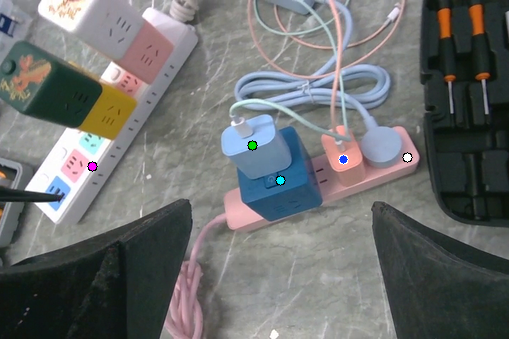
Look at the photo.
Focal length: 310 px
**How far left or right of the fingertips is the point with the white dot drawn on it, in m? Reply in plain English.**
Estimate: 0.115 metres right.

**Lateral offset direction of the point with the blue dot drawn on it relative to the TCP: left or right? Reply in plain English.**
That's right.

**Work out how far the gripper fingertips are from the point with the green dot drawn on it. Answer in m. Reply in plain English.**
0.085 metres from the fingertips.

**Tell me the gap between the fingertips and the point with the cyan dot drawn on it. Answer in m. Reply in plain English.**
The point with the cyan dot drawn on it is 0.103 metres away.

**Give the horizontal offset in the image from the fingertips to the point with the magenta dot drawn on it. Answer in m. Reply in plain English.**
I'd say 0.245 metres left.

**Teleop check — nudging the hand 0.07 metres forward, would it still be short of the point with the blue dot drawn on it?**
yes

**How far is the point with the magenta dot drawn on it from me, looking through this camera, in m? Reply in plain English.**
I'd estimate 0.382 metres.

